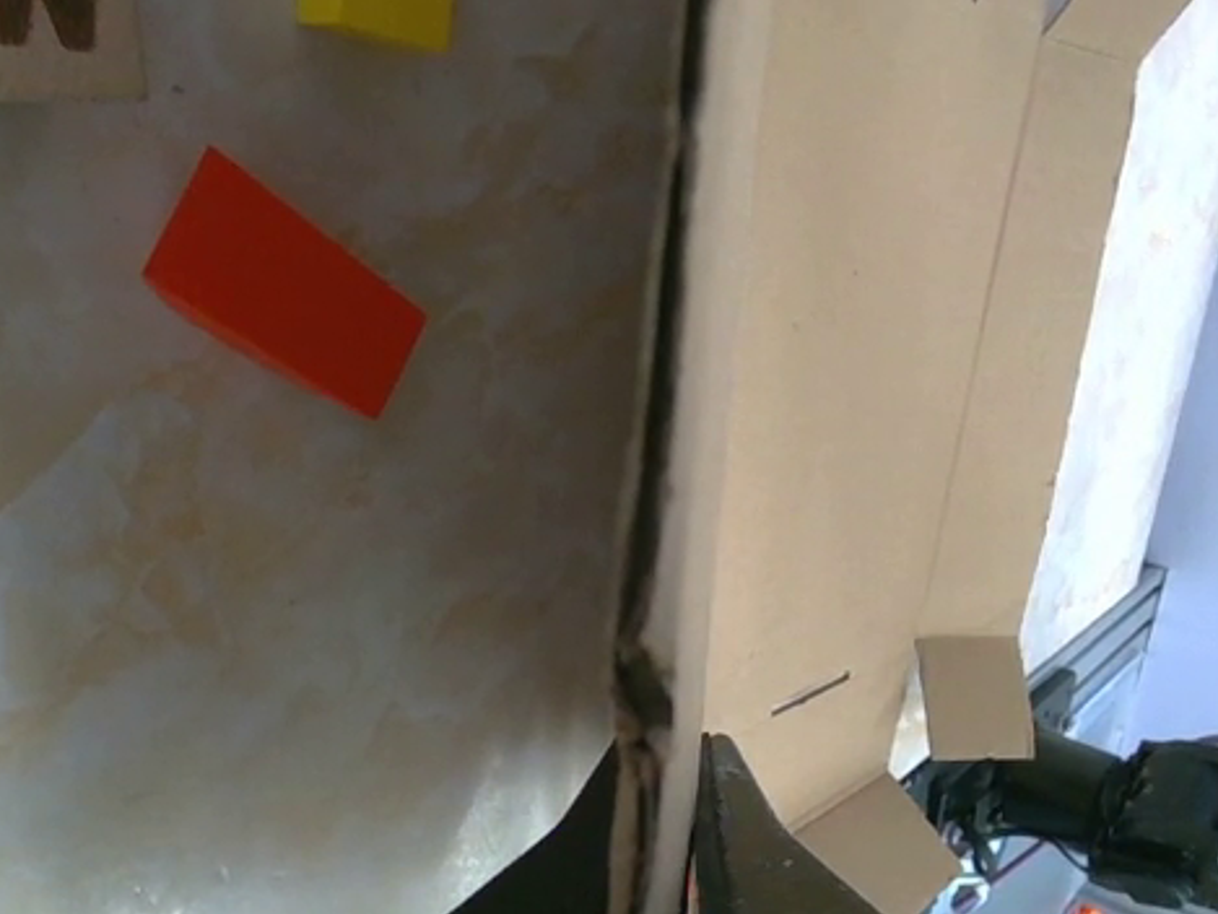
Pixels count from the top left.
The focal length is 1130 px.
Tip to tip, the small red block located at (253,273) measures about 0.052 meters.
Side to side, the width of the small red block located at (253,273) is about 0.025 meters.
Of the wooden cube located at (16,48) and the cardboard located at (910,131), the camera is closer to the wooden cube.
